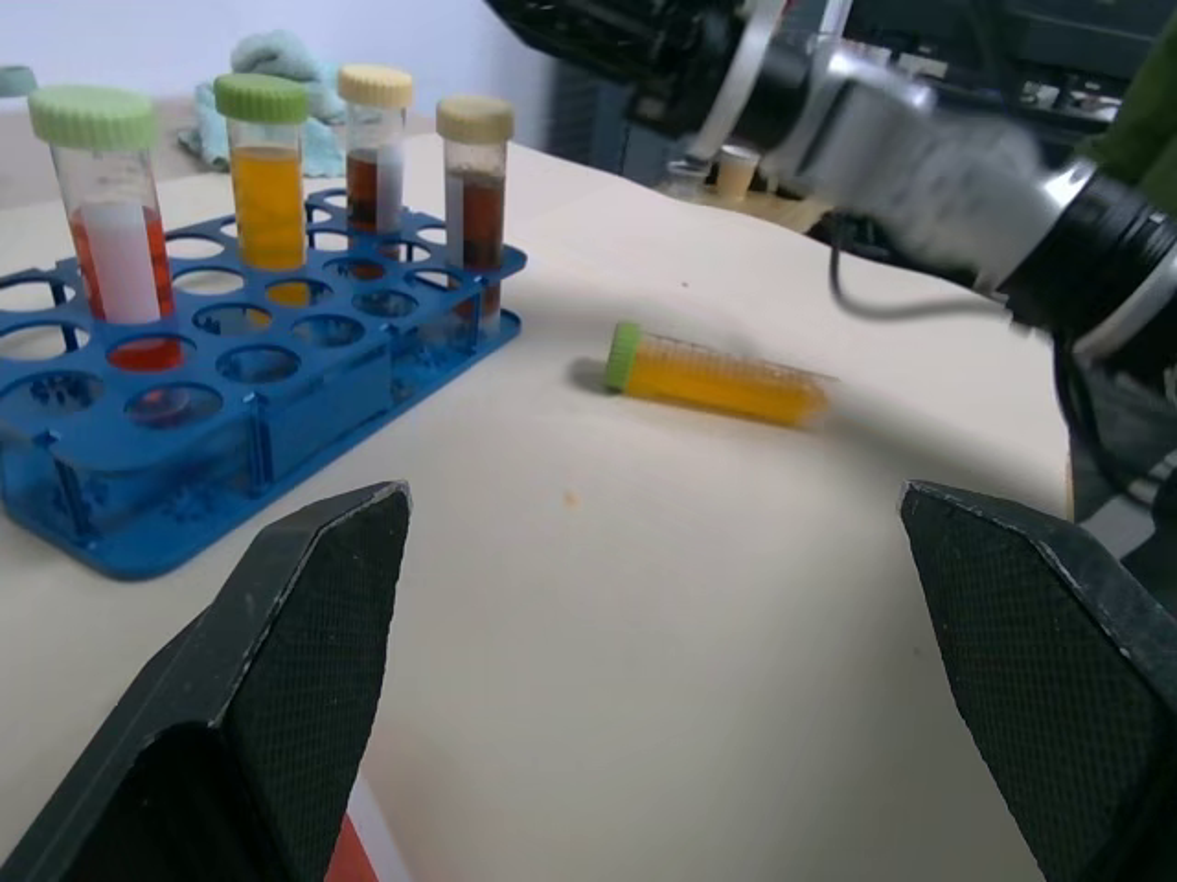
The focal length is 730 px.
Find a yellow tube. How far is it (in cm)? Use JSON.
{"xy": [718, 381], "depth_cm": 35.9}
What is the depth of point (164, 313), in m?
0.269
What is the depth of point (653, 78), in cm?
28.7
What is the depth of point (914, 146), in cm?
28.7
